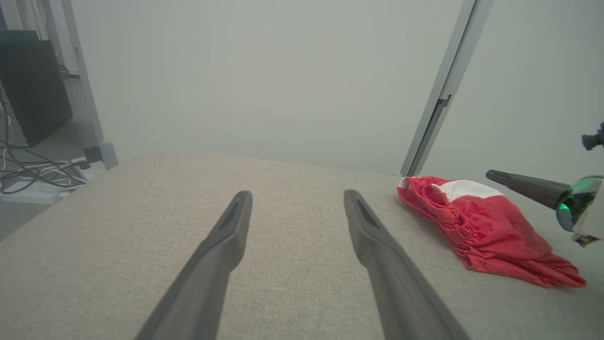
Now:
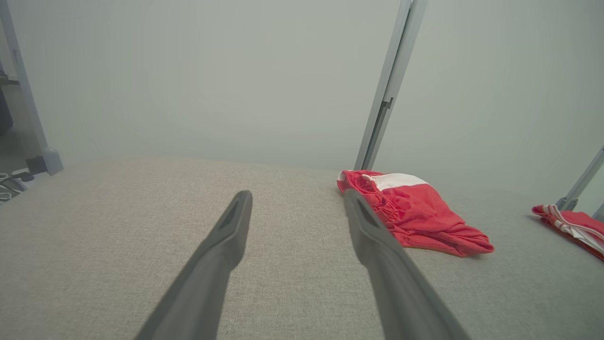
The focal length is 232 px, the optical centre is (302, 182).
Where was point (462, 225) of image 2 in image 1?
[549, 250]
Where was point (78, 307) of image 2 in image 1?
[139, 316]
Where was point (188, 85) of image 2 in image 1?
[236, 81]
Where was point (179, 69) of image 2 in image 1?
[228, 65]
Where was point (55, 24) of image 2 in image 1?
[113, 21]
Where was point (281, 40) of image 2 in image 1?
[331, 33]
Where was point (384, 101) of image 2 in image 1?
[440, 98]
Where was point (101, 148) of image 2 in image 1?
[152, 141]
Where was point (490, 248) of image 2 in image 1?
[582, 282]
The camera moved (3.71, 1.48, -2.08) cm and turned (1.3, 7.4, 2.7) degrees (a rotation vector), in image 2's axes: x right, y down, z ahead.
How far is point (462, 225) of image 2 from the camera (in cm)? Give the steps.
In image 1: (549, 250)
Lens distortion: too large to triangulate
Depth ~ 30.4 cm
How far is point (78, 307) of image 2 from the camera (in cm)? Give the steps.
In image 1: (139, 316)
Lens distortion: too large to triangulate
Depth ~ 17.7 cm
